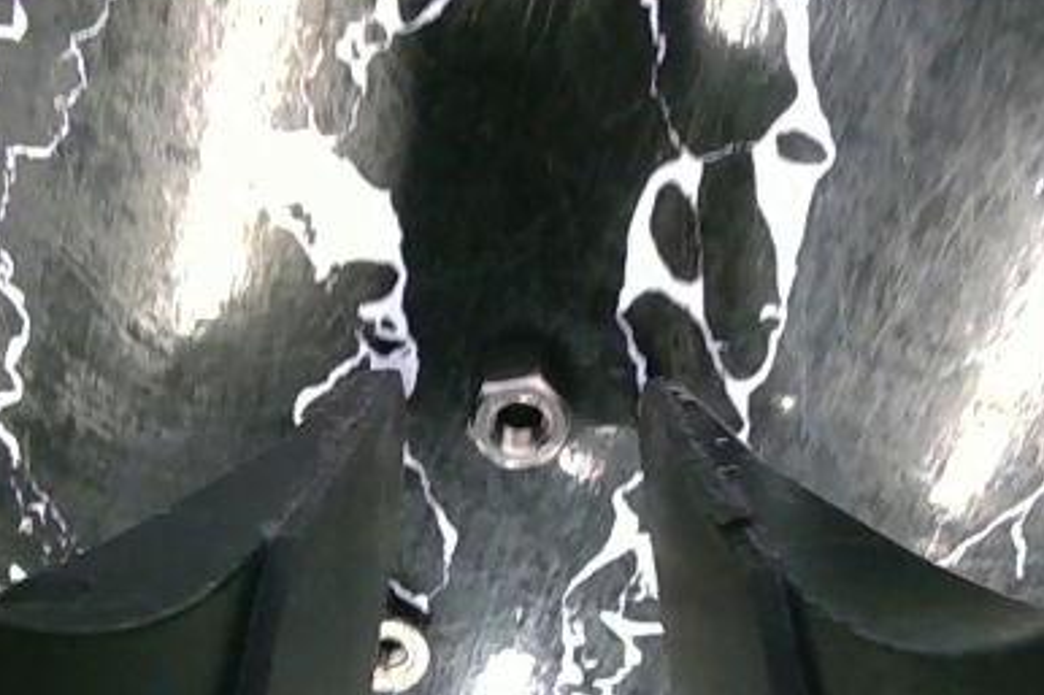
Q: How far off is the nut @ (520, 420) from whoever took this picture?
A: 152 mm
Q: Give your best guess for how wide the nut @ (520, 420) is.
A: 14 mm
